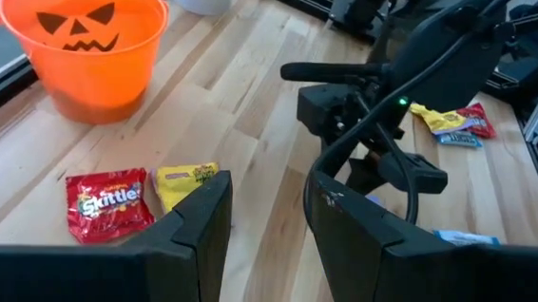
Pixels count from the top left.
Of the red candy packet located at (108, 213) and the orange bucket located at (86, 18), the one with the larger depth is the orange bucket.
From the image, the width of the red candy packet located at (108, 213) is estimated at 7 centimetres.
The red candy packet located at (108, 213) and the orange bucket located at (86, 18) sit about 24 centimetres from each other.
